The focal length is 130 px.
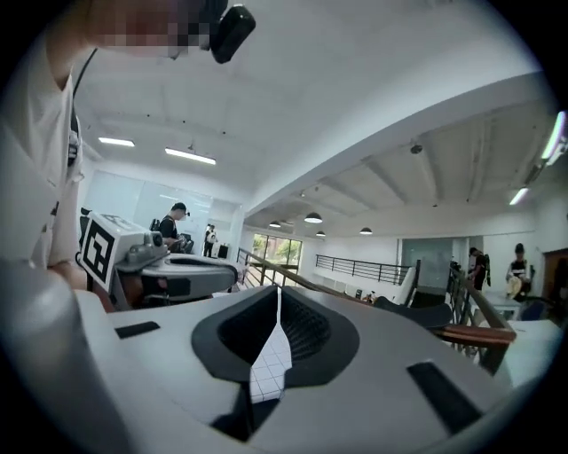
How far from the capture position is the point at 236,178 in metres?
4.017

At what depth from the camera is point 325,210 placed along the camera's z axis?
6591mm

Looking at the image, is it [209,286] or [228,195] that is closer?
[209,286]

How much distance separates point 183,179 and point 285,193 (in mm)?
3252

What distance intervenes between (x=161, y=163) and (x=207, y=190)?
67.87 inches

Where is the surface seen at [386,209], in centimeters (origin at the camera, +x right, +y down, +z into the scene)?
(497.3, -54.9, 532.6)

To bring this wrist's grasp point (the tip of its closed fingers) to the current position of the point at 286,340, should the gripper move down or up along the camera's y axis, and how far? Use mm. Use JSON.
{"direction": "down", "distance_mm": 643}

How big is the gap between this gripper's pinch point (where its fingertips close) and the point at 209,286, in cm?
7.5

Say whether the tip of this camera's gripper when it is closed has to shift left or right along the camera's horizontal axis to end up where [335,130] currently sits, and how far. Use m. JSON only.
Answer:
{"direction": "right", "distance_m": 0.591}

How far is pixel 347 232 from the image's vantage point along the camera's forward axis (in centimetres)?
690.8

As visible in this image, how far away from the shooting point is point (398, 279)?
14.711 ft

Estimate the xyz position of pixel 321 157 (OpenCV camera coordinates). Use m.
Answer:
(0.447, -0.688, 1.331)

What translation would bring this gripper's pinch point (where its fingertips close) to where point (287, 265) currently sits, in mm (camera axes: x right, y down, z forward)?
(424, 2573, 7656)

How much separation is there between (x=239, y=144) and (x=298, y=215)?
5.132 m

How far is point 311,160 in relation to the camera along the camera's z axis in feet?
4.882

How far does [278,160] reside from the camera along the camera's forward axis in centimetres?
258.2

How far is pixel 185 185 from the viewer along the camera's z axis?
3.440 meters

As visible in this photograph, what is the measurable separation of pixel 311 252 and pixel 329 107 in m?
7.638

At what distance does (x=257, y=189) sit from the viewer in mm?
3575

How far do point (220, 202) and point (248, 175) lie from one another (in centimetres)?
129.3

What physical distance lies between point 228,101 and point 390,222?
7177mm

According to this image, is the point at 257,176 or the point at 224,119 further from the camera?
the point at 257,176

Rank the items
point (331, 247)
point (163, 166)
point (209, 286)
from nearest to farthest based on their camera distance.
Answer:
1. point (209, 286)
2. point (163, 166)
3. point (331, 247)

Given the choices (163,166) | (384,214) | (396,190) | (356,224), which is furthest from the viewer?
(356,224)

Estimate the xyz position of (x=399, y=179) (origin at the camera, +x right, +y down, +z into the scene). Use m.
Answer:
(3.794, -1.329, 3.334)

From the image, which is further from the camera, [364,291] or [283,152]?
[364,291]

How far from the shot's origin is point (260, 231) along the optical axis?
704.0 centimetres
